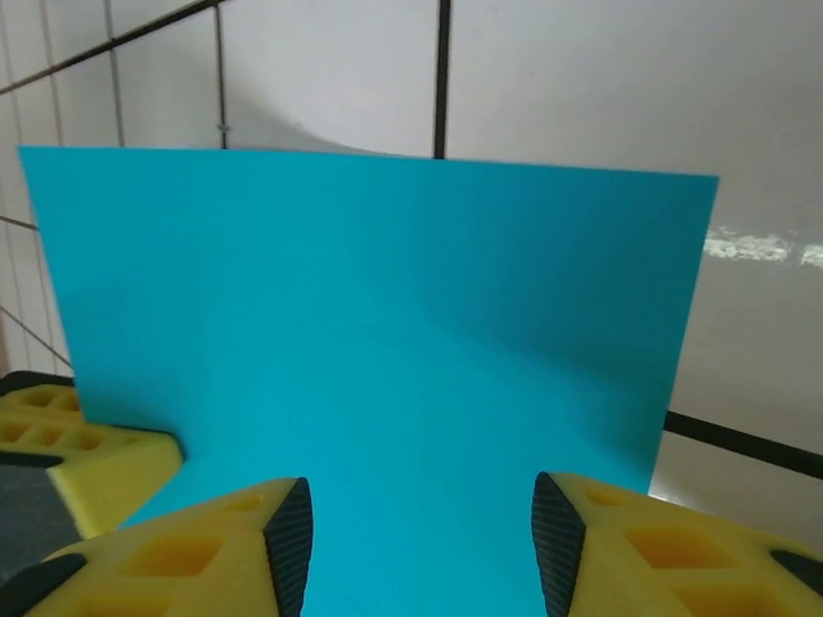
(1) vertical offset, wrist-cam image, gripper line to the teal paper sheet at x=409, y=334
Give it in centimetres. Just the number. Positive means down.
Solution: -1
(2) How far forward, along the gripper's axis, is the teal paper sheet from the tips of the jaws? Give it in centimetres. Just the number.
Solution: 5
